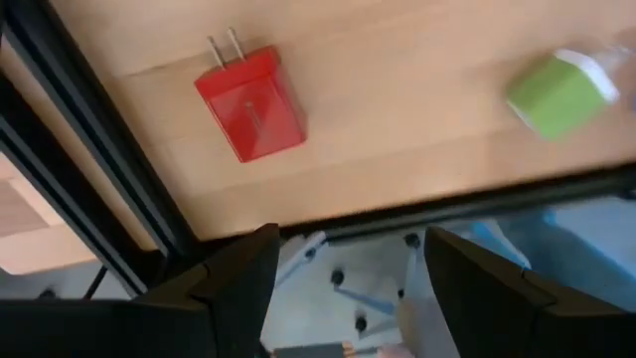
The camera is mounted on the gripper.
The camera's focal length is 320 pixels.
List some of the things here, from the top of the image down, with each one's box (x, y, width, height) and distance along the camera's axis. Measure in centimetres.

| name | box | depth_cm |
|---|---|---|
| red power adapter | [195, 29, 111, 133] | 18.3 |
| green and white bottle | [507, 47, 124, 92] | 16.8 |

